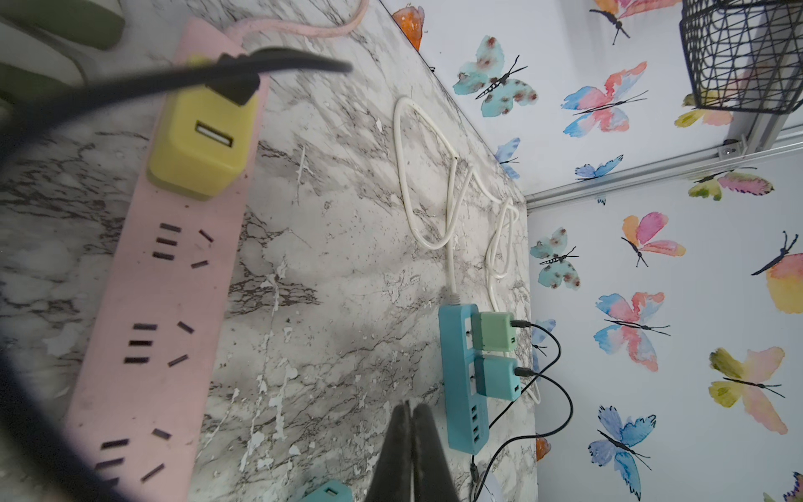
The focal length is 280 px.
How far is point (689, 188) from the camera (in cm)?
58.3
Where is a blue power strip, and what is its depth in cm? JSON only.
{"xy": [466, 405], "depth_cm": 32.7}
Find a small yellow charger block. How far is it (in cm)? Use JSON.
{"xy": [202, 145], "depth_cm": 10.7}
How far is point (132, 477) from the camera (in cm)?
11.5
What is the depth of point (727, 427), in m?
0.47
